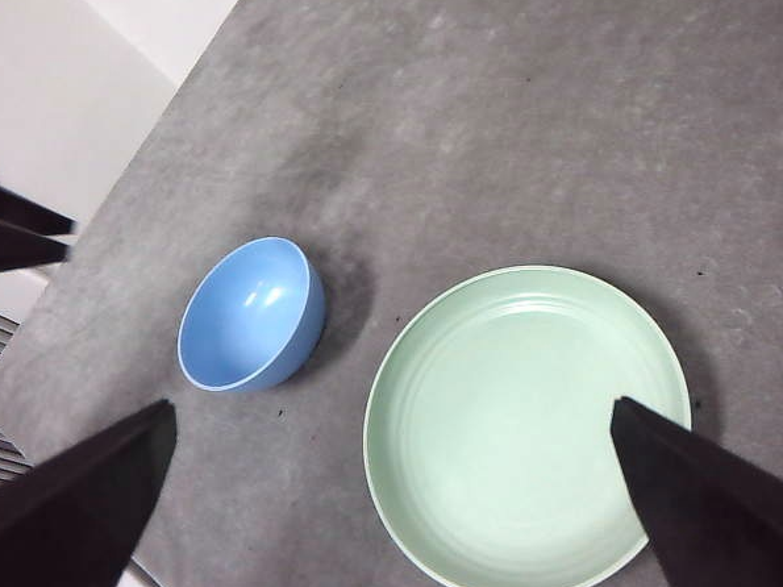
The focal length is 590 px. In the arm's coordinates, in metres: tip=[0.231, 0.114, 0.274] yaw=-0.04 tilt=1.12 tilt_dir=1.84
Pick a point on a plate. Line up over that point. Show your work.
Plate: pixel (528, 421)
Spot straight below the gripper: below the image
Gap right in the image ≈ -0.049 m
Gap up in the image ≈ 0.101 m
Image right, in the arm's axes = (cos(yaw), sin(yaw)) = (cos(-0.04), sin(-0.04)) = (0.999, -0.040)
Image up, in the arm's axes = (-sin(yaw), cos(yaw)) = (0.040, 0.999)
Move = gap right × image right + gap up × image up = -0.049 × (0.999, -0.040) + 0.101 × (0.040, 0.999) = (-0.045, 0.103) m
Goal = tip + move = (0.231, 0.114) + (-0.045, 0.103) = (0.186, 0.217) m
Distance to move = √((-0.045)² + 0.103²) = 0.112 m
Lined up to begin with (within 0.02 m)? 0.112 ≥ 0.02, so no
